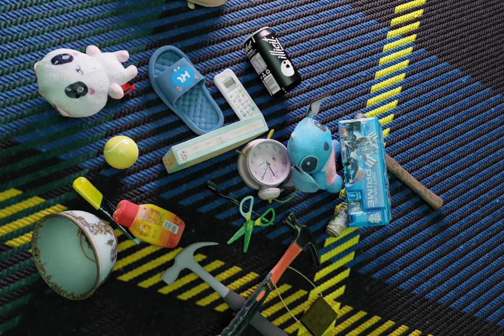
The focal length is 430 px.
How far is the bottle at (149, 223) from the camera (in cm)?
84.5
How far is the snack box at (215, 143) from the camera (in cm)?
87.2
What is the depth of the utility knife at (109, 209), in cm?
84.3
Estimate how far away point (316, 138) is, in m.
0.904
